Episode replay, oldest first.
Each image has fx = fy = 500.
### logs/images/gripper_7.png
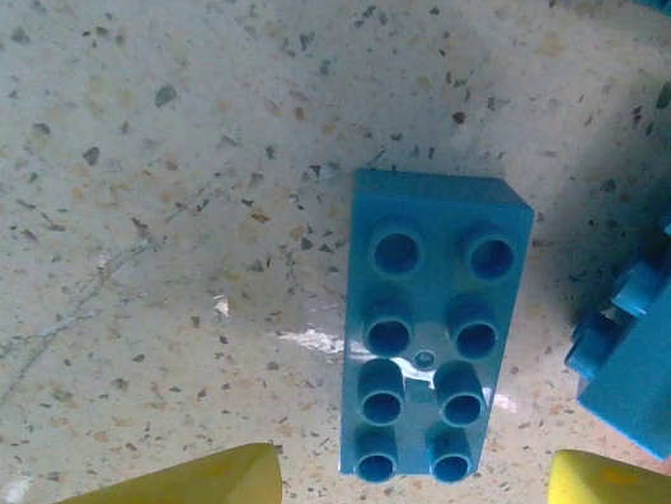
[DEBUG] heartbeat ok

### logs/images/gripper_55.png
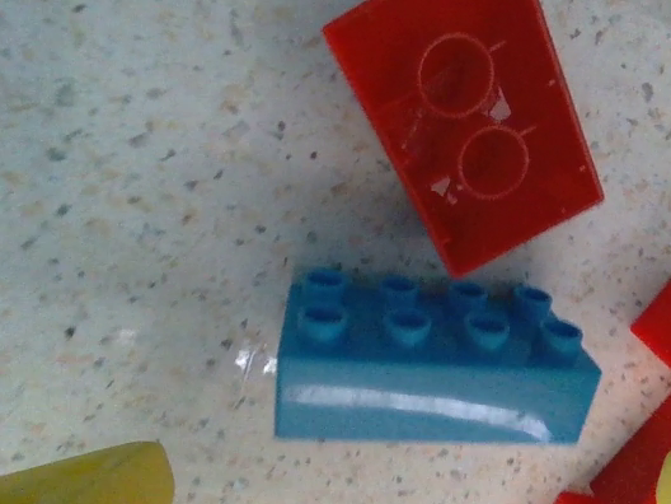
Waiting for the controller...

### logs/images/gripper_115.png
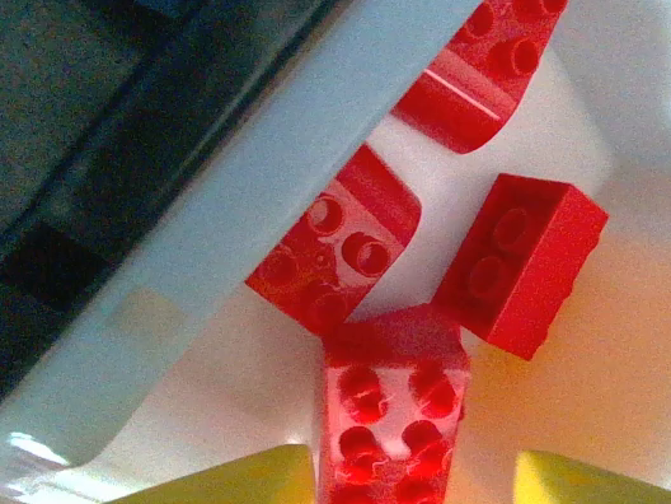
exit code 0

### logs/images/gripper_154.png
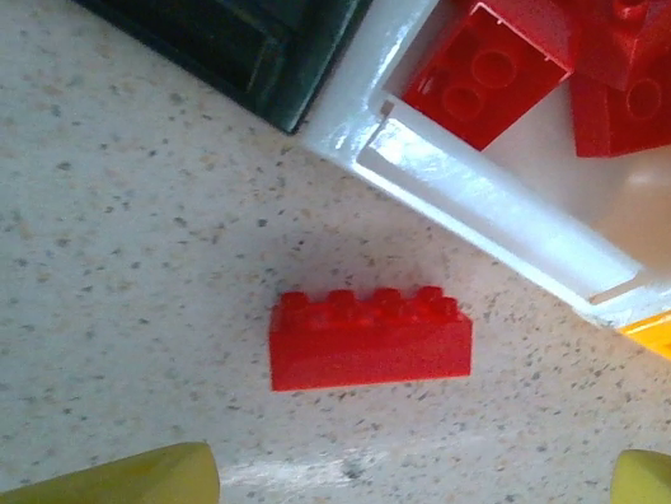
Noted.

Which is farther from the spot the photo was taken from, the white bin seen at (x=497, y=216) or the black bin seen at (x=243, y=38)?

white bin

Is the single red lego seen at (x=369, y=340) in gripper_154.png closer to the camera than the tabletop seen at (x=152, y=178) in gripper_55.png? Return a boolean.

false

